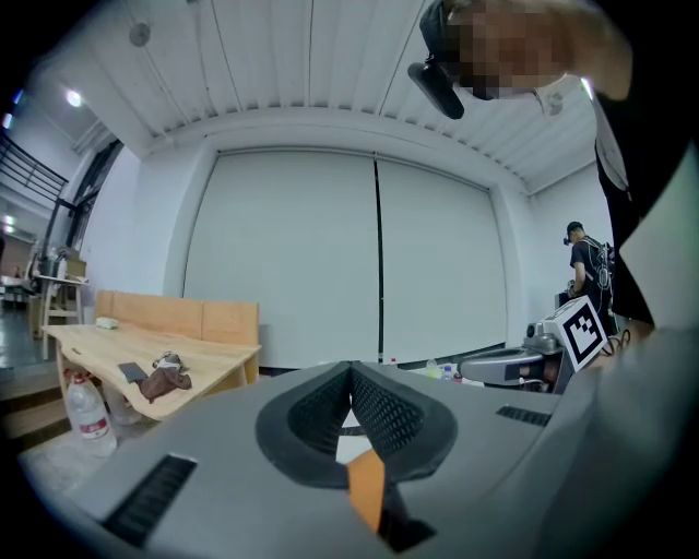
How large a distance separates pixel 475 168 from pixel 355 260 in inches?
78.29

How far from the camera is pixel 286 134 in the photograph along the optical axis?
128.9 cm

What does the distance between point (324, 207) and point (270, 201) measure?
1.643ft

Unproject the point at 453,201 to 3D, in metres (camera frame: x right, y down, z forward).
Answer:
(1.249, -0.917, 1.629)

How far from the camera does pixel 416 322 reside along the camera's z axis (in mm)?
1356

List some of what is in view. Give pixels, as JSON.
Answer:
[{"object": "light wooden table", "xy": [153, 349]}]

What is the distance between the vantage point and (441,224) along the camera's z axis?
154.6 cm

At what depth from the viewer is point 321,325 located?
4.094 feet

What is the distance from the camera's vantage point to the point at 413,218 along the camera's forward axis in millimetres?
1497

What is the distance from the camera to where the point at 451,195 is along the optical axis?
163.8 cm

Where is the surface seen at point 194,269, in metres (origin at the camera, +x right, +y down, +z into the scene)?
(-1.339, -0.091, 1.147)

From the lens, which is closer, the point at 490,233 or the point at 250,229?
the point at 250,229

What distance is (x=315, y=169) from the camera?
56.19 inches

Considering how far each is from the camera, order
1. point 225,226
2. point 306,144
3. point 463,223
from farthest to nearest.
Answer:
point 463,223 > point 306,144 > point 225,226

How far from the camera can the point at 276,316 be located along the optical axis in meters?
1.210

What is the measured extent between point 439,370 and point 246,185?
247.6 centimetres

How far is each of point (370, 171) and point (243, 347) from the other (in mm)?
1865

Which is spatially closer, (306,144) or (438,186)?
(306,144)
